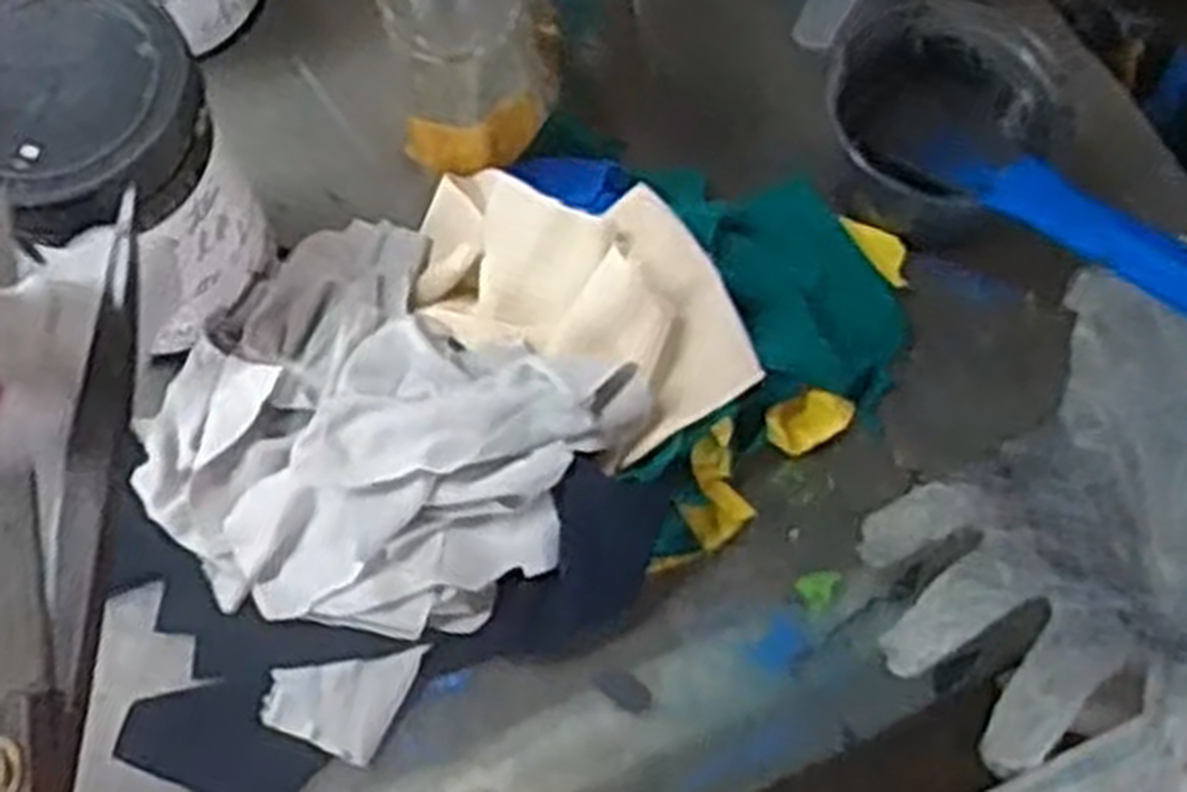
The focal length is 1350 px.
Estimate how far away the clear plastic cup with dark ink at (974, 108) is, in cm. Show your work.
Edges: (945, 0), (945, 245)
Real span ≈ 12.6 cm
Span in pixels = 245 − 0 = 245 px
Distance from the camera = focal length × real span / span in pixels = 1350 × 12.6 / 245 = 69.4 cm
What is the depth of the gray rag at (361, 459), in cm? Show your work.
Edges: (193, 346), (550, 570)
Real span ≈ 19.5 cm
Span in pixels = √((550 − 193)² + (570 − 346)²) = 421 px
Distance from the camera = focal length × real span / span in pixels = 1350 × 19.5 / 421 = 62.5 cm
